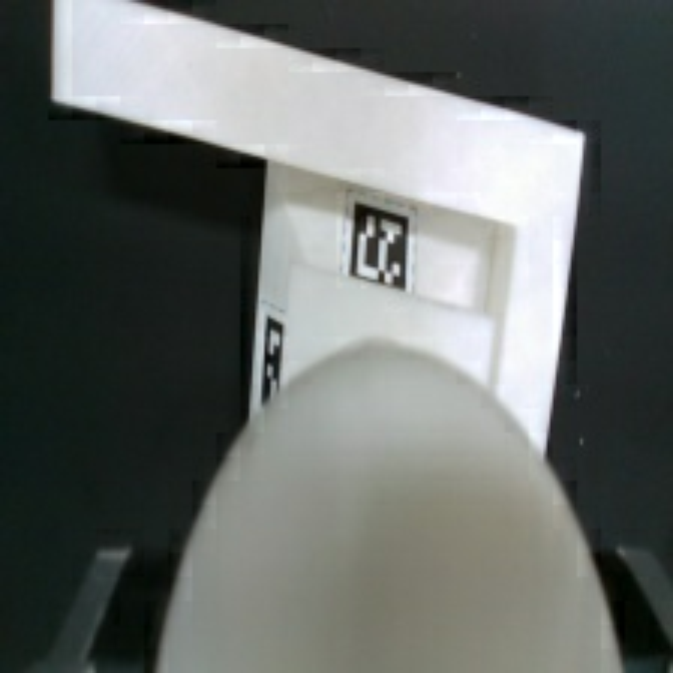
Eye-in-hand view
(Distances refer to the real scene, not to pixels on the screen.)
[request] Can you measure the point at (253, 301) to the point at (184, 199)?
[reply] 34 mm.
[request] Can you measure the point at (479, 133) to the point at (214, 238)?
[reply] 102 mm.
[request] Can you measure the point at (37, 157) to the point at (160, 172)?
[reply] 46 mm.
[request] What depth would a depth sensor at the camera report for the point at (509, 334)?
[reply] 167 mm.
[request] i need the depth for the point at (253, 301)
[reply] 191 mm.
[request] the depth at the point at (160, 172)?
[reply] 184 mm.
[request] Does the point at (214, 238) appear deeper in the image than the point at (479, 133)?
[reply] Yes.
